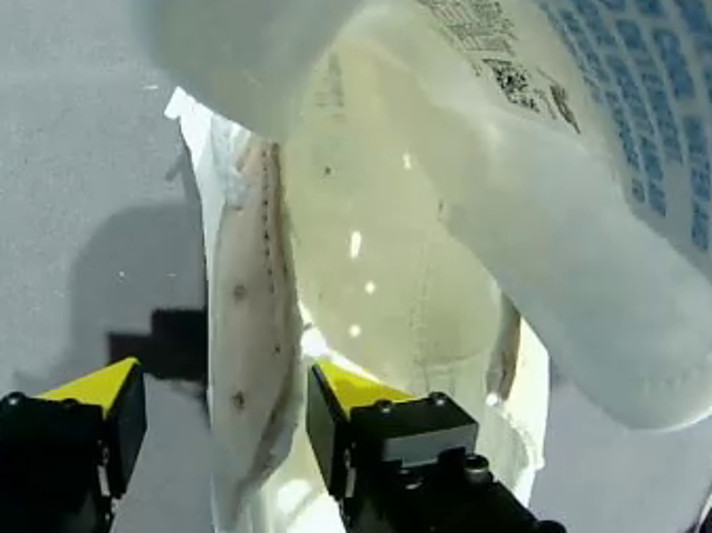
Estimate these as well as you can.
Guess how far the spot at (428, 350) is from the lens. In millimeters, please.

163 millimeters

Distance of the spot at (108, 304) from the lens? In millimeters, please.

152 millimeters

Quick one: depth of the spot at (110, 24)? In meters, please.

0.145 meters

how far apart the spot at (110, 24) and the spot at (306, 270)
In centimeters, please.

13.1 centimeters

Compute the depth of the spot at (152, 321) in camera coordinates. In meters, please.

0.157 meters

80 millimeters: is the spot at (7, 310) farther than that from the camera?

yes

